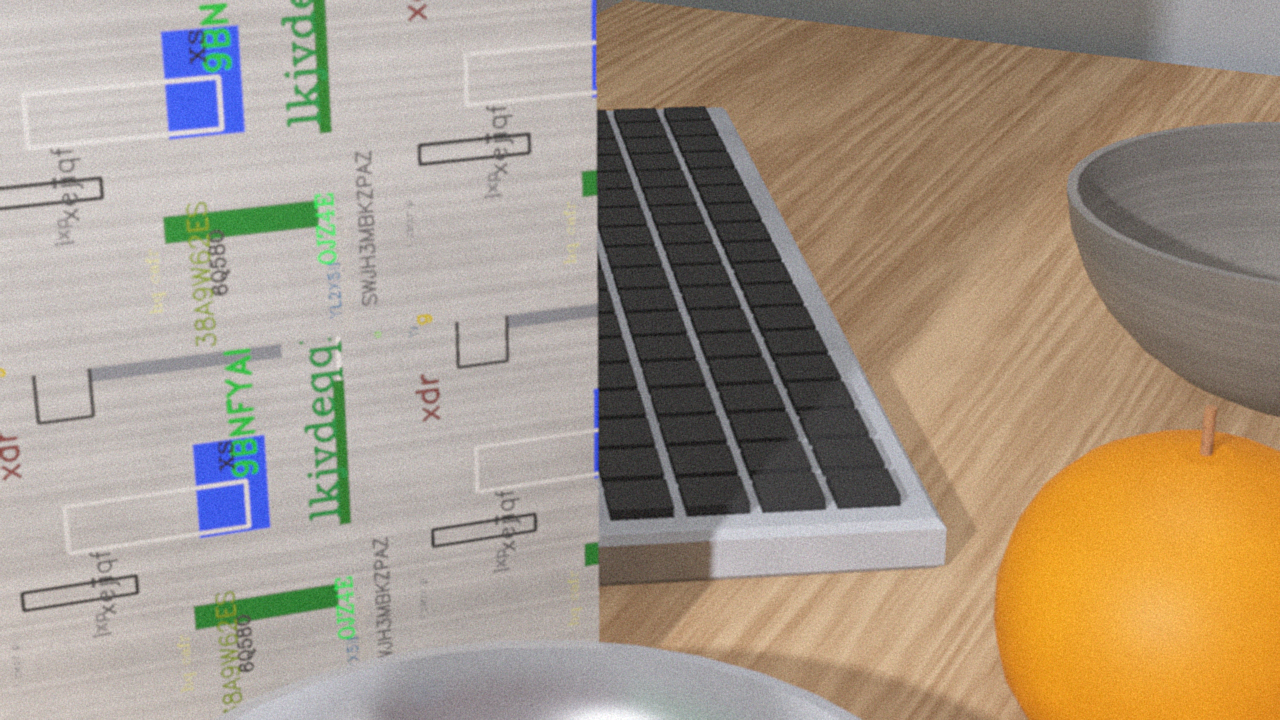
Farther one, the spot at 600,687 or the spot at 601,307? the spot at 601,307
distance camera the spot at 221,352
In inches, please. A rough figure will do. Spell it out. eighteen inches
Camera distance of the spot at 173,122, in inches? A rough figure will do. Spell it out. eighteen inches
